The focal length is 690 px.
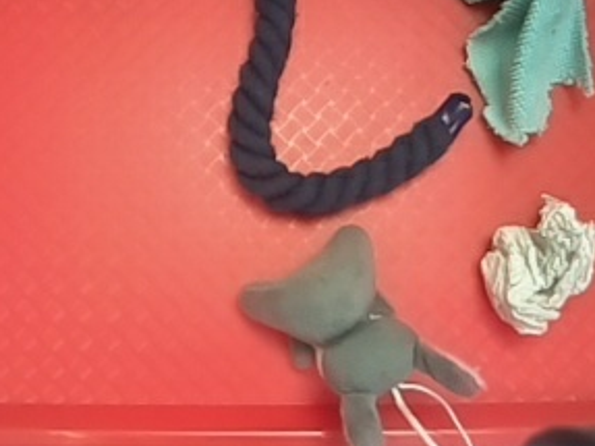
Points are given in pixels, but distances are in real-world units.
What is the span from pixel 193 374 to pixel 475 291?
0.121 m

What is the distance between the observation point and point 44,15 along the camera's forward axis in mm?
288

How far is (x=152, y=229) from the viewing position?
0.280 meters

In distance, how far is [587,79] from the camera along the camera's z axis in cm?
29.0

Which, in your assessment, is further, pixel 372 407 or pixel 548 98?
pixel 548 98

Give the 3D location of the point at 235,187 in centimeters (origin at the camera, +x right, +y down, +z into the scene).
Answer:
(-2.6, -1.5, 28.4)

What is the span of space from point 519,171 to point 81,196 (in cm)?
18.4

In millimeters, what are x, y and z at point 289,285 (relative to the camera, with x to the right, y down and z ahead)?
(-3, 24, 262)

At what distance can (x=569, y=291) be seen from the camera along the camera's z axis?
0.266 metres

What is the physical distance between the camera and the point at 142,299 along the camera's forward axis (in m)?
0.276

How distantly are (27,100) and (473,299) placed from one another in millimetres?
204

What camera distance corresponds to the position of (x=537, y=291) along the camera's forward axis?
26.6cm

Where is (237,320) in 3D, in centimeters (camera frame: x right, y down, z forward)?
(-2.4, 4.0, 27.8)

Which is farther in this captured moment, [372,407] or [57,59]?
[57,59]

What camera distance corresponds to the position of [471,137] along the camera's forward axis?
0.967 feet

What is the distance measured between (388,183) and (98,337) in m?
0.133

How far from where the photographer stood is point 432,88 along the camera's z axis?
297mm

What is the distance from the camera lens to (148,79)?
28.7cm

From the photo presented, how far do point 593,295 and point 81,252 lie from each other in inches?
8.43

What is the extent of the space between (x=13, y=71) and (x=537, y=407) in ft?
0.850
